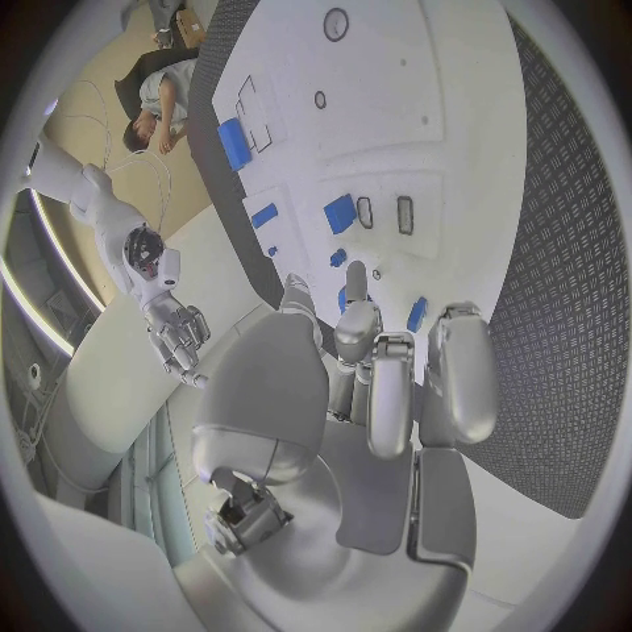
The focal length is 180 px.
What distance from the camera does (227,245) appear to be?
4.449 feet

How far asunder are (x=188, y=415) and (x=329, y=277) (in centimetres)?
153.8

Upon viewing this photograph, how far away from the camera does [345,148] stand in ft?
0.365

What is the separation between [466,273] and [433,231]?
1.38 inches

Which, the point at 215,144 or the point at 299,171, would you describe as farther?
the point at 215,144

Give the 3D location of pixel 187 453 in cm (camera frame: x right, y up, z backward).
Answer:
(-93.5, -76.3, -94.2)

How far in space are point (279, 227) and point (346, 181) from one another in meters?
0.144

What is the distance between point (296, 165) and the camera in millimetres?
164

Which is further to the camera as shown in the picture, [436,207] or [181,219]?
[181,219]

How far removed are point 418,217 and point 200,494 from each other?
1390 millimetres

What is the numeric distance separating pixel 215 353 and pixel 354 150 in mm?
1767

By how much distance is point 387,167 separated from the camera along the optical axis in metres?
0.102

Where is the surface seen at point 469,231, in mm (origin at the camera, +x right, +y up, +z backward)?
(97, 46, -84)

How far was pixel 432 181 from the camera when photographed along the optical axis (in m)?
0.085

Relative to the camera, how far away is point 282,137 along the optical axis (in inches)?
5.73

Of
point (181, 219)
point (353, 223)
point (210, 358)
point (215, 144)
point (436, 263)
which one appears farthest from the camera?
point (210, 358)

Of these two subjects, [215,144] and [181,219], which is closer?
[215,144]

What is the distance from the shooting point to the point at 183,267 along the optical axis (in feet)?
3.743

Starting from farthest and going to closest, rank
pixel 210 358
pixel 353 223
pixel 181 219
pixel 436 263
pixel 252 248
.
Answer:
pixel 210 358, pixel 181 219, pixel 252 248, pixel 353 223, pixel 436 263

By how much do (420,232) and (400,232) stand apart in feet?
0.052

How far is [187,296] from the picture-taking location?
48.83 inches

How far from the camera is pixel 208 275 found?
4.352 ft

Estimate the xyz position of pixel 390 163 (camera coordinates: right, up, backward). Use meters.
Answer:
(0.050, 0.086, -0.099)
